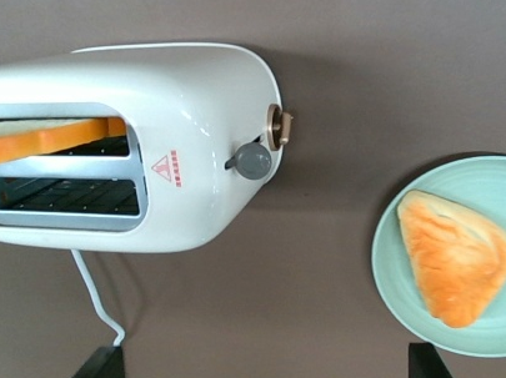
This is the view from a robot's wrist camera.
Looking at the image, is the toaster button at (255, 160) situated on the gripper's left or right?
Left, no doubt.
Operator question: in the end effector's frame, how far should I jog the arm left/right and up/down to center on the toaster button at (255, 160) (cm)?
The gripper should go 2.0cm left and 4.3cm up.
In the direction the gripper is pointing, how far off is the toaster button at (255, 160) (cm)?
I'd say 15.7cm.
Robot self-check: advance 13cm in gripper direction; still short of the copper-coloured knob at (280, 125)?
Yes.
